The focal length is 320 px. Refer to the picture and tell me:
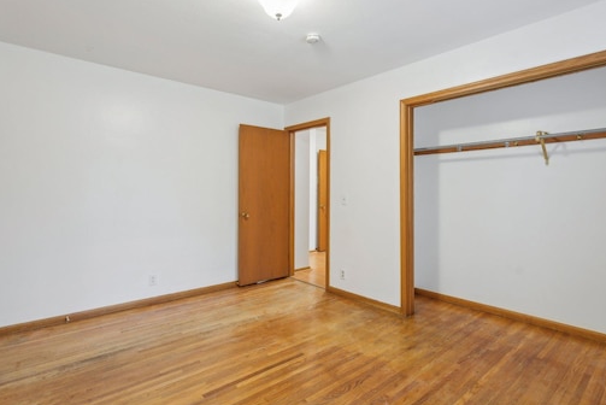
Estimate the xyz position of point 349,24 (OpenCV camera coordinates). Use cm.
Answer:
(36, -138, 247)

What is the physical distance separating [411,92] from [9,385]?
156 inches

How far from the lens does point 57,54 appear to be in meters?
2.98

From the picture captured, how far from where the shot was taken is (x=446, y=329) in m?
3.03

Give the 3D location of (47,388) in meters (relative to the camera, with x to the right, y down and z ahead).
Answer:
(-1.66, 1.20, 2.08)

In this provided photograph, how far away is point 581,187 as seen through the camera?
292 centimetres

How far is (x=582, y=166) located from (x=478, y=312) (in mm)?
1703

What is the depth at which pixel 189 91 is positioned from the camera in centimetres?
385

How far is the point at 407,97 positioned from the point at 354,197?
4.05 ft

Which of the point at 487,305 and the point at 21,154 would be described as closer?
the point at 21,154

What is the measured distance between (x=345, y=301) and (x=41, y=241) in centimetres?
314

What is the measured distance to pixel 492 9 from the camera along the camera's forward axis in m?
2.26

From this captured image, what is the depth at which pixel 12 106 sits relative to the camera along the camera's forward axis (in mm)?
2788

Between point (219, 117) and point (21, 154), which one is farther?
point (219, 117)

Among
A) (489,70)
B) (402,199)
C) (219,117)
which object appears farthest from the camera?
(219,117)

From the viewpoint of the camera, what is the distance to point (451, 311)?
350 centimetres

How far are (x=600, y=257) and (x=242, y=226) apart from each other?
367 cm

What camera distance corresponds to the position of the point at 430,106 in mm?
3969

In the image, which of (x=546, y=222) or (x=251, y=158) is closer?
(x=546, y=222)

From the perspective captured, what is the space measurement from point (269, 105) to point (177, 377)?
3597 mm

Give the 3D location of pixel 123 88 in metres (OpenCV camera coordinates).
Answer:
(-1.92, -1.22, 3.37)

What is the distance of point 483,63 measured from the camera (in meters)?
2.74

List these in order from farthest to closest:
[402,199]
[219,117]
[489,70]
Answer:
[219,117] → [402,199] → [489,70]
